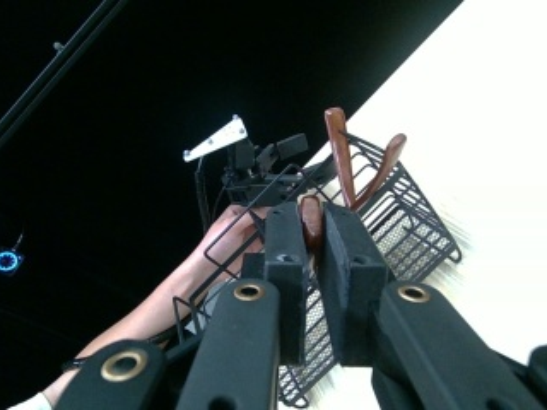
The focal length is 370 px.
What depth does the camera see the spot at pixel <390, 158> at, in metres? Around 0.219 m
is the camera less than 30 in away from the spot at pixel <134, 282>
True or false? False
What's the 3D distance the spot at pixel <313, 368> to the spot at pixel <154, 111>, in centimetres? Around 86.3 cm
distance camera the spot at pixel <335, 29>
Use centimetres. Around 105.8 cm
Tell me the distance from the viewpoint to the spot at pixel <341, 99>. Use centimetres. Around 115.8 cm
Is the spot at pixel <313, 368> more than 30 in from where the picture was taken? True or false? False
